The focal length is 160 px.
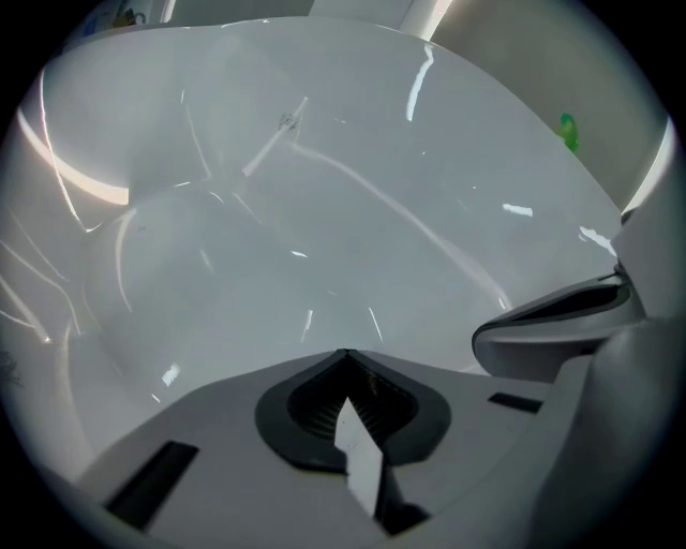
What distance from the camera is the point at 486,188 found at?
0.151 meters

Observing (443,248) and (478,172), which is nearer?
(478,172)

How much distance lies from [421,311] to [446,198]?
0.564ft

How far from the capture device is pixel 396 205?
0.721ft

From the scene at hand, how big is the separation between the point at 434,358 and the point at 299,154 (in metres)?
0.412

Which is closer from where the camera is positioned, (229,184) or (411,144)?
(411,144)

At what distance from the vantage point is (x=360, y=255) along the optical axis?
0.868ft

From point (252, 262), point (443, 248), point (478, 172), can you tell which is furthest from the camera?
point (252, 262)

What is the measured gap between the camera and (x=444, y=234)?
20.5cm

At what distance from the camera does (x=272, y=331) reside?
23.4 cm

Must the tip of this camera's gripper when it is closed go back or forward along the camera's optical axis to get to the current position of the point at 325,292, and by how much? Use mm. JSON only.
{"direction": "forward", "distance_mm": 162}

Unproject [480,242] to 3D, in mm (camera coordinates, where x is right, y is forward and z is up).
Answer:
(185, 179, 41)

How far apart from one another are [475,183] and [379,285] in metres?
0.204

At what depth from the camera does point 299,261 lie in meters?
0.279

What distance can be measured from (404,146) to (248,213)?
0.982 ft

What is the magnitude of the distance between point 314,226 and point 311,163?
0.107m

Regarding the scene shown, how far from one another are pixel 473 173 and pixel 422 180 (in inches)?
2.64

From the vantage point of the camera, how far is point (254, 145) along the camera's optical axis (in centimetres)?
24.5

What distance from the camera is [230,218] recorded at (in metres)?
0.286

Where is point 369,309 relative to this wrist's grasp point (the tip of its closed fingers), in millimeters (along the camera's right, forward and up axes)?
(35, 162, -9)

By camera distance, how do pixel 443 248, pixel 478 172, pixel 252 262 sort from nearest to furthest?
pixel 478 172 < pixel 443 248 < pixel 252 262

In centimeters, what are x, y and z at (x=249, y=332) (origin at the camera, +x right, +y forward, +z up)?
(-15.2, 22.9, -9.6)

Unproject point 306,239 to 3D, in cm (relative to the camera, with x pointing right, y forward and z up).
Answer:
(-6.7, 27.8, 5.9)

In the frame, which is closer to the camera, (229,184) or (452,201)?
(452,201)

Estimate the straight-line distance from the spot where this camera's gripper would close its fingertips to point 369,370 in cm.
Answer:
3.2

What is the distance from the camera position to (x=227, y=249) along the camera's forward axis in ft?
0.872

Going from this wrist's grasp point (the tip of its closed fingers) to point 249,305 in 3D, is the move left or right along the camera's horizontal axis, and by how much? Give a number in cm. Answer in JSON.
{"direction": "left", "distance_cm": 16.3}
